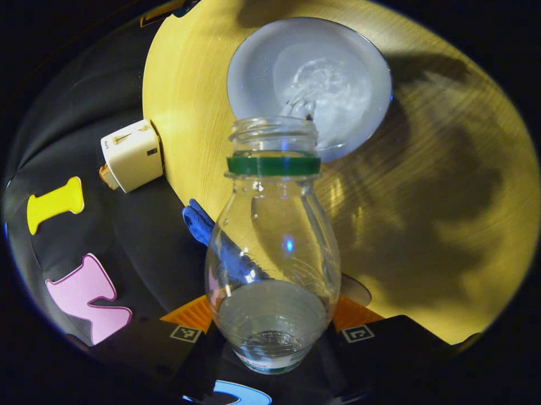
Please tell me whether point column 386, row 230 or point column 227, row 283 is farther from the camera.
Point column 386, row 230.
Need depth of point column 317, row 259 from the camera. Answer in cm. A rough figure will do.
7 centimeters.
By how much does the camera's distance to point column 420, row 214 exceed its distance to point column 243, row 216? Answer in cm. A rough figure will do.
2 centimeters.
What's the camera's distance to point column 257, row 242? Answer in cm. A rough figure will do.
7 centimeters.
